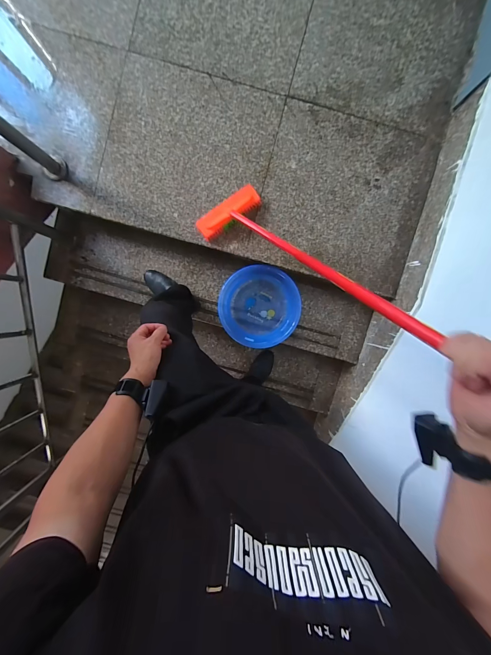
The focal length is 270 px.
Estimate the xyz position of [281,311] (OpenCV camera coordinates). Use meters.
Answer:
(0.152, -0.067, 1.145)

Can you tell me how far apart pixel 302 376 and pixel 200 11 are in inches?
57.54

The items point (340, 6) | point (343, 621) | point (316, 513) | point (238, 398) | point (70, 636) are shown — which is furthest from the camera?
point (340, 6)

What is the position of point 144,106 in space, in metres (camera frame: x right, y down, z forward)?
(-0.360, -0.789, 0.964)

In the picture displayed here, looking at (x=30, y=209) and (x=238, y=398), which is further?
(x=30, y=209)

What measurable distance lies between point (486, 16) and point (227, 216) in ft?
3.475

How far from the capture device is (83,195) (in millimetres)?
990

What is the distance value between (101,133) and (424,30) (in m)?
1.194

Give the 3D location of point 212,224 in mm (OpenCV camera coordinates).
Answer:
(-116, -358, 938)

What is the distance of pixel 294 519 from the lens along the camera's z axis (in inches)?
10.70

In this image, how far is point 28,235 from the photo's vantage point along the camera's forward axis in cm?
107.8

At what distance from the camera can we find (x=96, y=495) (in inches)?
13.51

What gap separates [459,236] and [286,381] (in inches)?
33.82

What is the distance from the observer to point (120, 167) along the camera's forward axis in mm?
981

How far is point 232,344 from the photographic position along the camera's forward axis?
1.300 meters

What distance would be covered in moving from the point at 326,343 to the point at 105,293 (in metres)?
0.972

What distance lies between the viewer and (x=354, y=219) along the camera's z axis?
997 mm

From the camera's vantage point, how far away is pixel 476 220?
739 mm

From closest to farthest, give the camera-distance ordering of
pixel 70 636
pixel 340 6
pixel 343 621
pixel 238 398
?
pixel 70 636
pixel 343 621
pixel 238 398
pixel 340 6

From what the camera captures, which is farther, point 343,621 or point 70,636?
point 343,621

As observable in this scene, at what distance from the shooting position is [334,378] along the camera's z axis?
129.7cm

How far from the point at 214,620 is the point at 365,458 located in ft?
3.364
